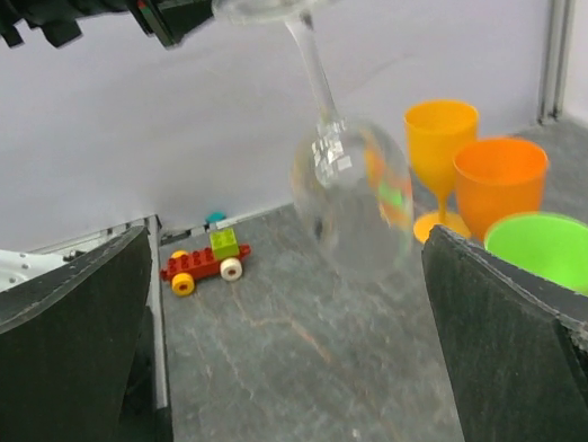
Scanning this photo from top to bottom, which of the green cup located at (541,240) or the orange cup located at (501,164) do you reach last? the green cup
Panning which way, left or right, would carry the green cup located at (541,240) out of view before it ever reaches the centre? left
Hooking the orange cup located at (501,164) and towing it rightward across the picture would take it which way, away from the centre or toward the centre? away from the centre
Stitching this image onto the right end of a panorama, would the green cup located at (541,240) sit nearer the stitch line than the far edge? no
